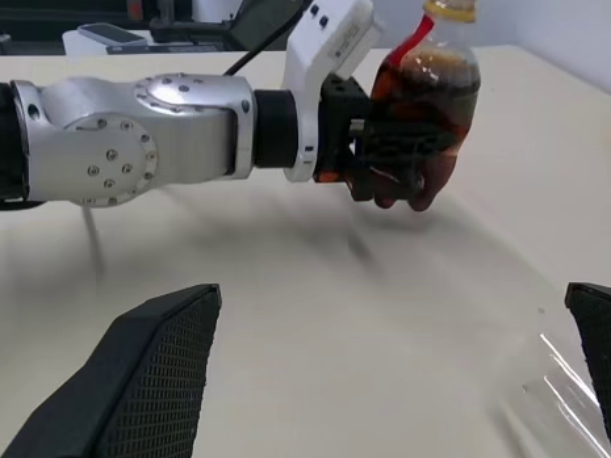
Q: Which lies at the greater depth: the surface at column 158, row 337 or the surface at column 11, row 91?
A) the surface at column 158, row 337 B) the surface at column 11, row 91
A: B)
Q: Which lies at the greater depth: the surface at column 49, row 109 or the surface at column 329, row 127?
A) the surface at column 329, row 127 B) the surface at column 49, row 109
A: A)
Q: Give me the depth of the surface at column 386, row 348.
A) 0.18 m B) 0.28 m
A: B)
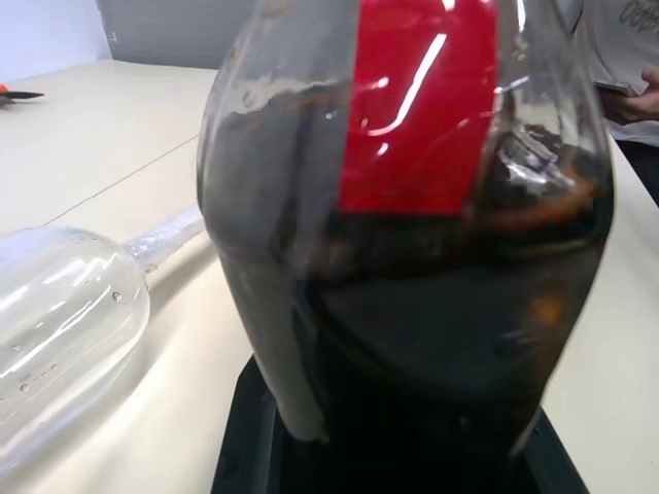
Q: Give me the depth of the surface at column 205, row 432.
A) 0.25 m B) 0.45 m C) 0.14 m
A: C)
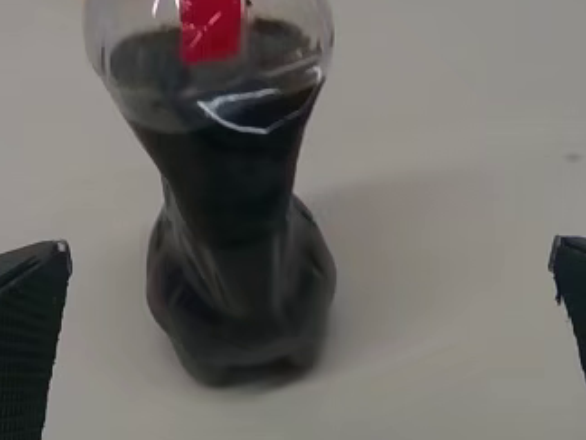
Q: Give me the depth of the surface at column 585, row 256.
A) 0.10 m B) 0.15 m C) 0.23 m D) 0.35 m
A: A)
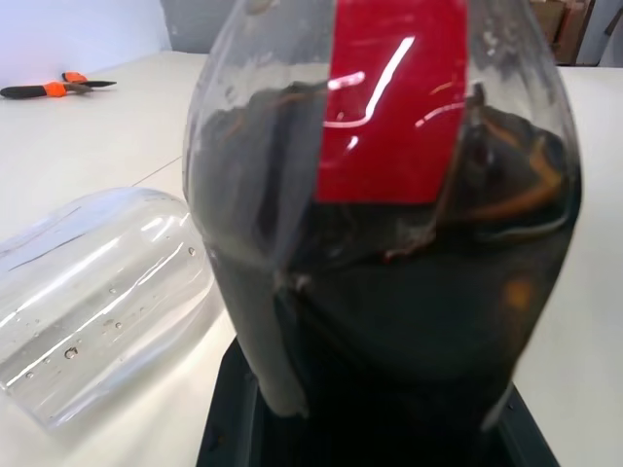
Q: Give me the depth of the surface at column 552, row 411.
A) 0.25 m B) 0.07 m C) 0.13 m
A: C)
